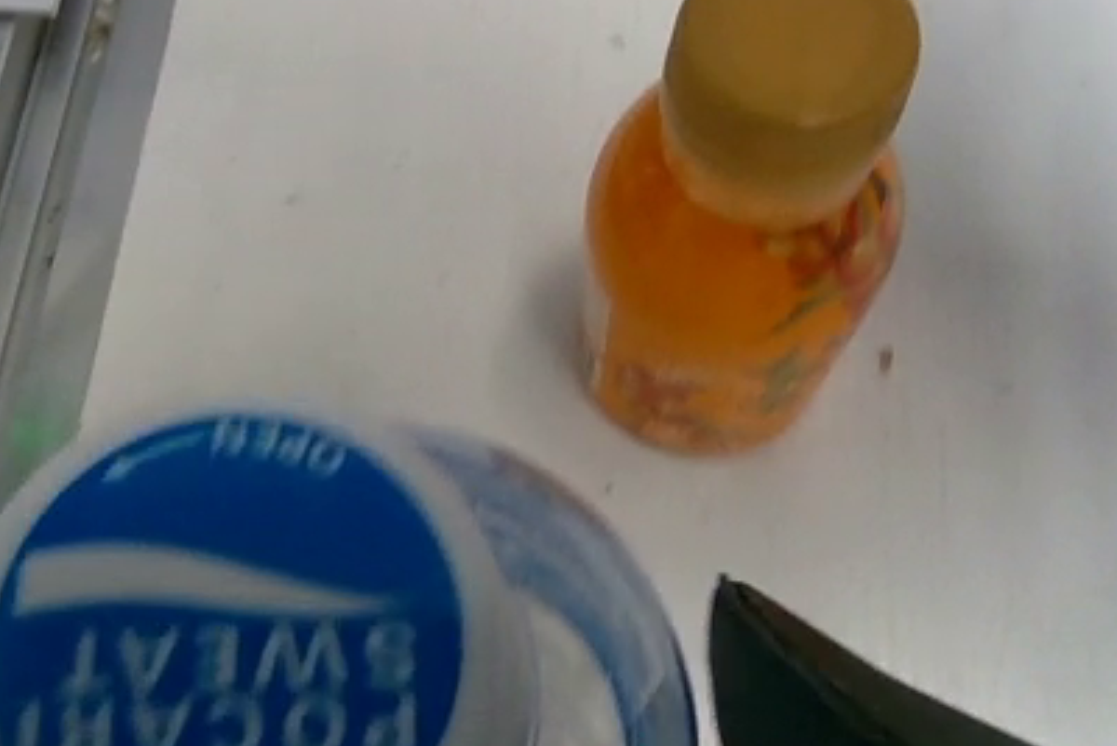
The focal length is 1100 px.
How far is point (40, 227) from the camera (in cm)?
30.5
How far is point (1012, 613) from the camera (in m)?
0.255
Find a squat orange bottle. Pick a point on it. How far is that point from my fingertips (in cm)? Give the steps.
Where the fingertips would meet: at (426, 608), depth ≈ 14.9 cm
Squat orange bottle: at (746, 202), depth ≈ 18.4 cm
Ahead = object depth - fingertip depth = 18.4 - 14.9 = 3.5 cm
Right of the fingertips ≈ 5.3 cm
Down from the fingertips ≈ -6.4 cm
Total distance = √(ahead² + right² + down²) = √(3.5² + 5.3² + (-6.4)²) = 9.0 cm
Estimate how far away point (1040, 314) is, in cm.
27.8
